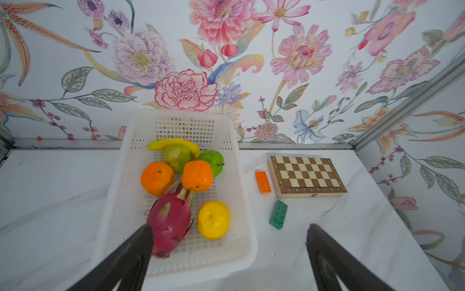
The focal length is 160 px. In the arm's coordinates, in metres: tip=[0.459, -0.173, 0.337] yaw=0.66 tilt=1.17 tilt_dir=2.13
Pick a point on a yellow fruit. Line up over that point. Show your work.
Yellow fruit: at (213, 217)
Going straight down, the gripper lands at: (197, 269)
Error right in the image ~ 0.027 m
Error up in the image ~ 0.083 m
Image right, in the arm's axes = (cos(yaw), sin(yaw)) = (cos(0.66), sin(0.66)) = (0.790, 0.613)
Image up, in the arm's axes = (-sin(yaw), cos(yaw)) = (-0.613, 0.790)
Move = error right * image right + error up * image up = 0.027 * (0.790, 0.613) + 0.083 * (-0.613, 0.790) = (-0.030, 0.082) m
New position = tip + move = (0.459, -0.173) + (-0.030, 0.082) = (0.429, -0.091) m
Length of the move = sqrt((-0.030)**2 + 0.082**2) = 0.087 m
Lined up before moving (within 0.02 m)? 0.087 >= 0.02, so no
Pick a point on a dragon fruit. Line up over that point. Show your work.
Dragon fruit: at (168, 219)
Going straight down, the gripper lands at: (197, 269)
Error right in the image ~ -0.060 m
Error up in the image ~ 0.071 m
Image right, in the arm's axes = (cos(yaw), sin(yaw)) = (cos(0.66), sin(0.66)) = (0.790, 0.613)
Image up, in the arm's axes = (-sin(yaw), cos(yaw)) = (-0.613, 0.790)
Move = error right * image right + error up * image up = -0.060 * (0.790, 0.613) + 0.071 * (-0.613, 0.790) = (-0.091, 0.019) m
New position = tip + move = (0.459, -0.173) + (-0.091, 0.019) = (0.368, -0.154) m
Length of the move = sqrt((-0.091)**2 + 0.019**2) = 0.093 m
Lined up before moving (within 0.02 m)? 0.093 >= 0.02, so no
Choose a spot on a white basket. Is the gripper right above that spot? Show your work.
White basket: at (131, 202)
Going straight down, the gripper lands at: (197, 269)
Error right in the image ~ -0.147 m
Error up in the image ~ 0.112 m
Image right, in the arm's axes = (cos(yaw), sin(yaw)) = (cos(0.66), sin(0.66)) = (0.790, 0.613)
Image up, in the arm's axes = (-sin(yaw), cos(yaw)) = (-0.613, 0.790)
Move = error right * image right + error up * image up = -0.147 * (0.790, 0.613) + 0.112 * (-0.613, 0.790) = (-0.185, -0.002) m
New position = tip + move = (0.459, -0.173) + (-0.185, -0.002) = (0.274, -0.175) m
Length of the move = sqrt((-0.185)**2 + (-0.002)**2) = 0.185 m
Lined up (within 0.02 m)? 0.185 >= 0.02, so no
